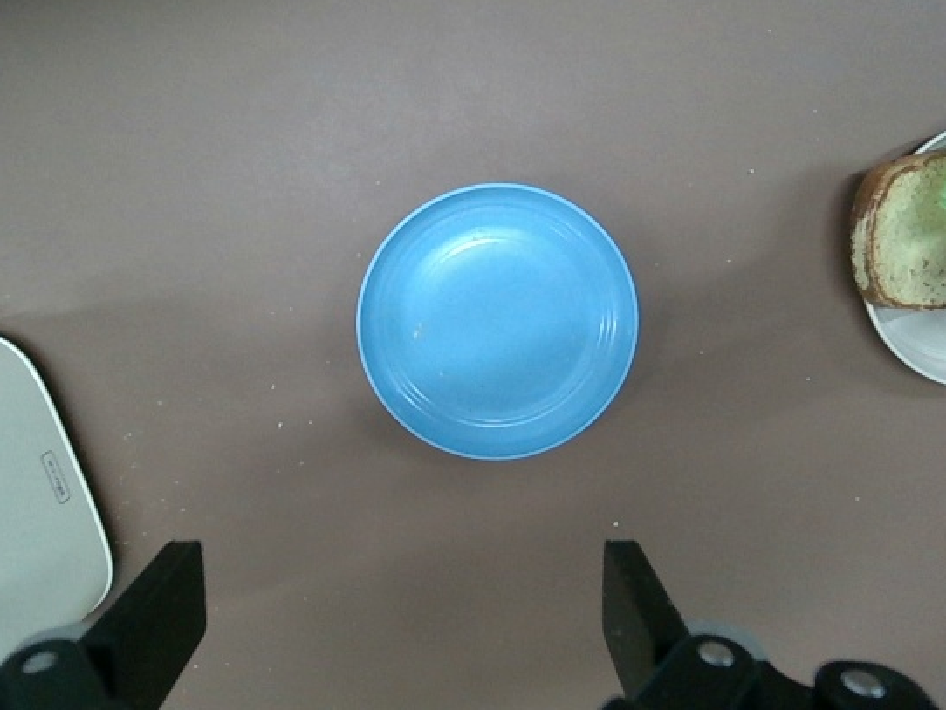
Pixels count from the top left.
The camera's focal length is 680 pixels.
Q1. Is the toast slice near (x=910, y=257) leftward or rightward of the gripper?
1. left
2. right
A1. 2

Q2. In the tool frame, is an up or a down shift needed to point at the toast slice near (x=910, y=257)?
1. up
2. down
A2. 1

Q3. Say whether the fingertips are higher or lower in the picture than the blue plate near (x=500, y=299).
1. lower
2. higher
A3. 1

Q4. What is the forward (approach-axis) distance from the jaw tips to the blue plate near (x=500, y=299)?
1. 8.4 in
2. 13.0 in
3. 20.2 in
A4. 2

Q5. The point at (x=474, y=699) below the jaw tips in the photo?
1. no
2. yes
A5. 2

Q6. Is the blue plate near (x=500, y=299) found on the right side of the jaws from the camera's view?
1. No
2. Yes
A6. 2

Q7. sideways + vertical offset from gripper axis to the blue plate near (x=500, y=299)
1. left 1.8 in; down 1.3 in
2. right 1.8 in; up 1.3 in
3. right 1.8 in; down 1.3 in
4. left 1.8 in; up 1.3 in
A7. 2

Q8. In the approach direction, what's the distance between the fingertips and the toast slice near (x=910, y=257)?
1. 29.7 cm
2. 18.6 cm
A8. 1

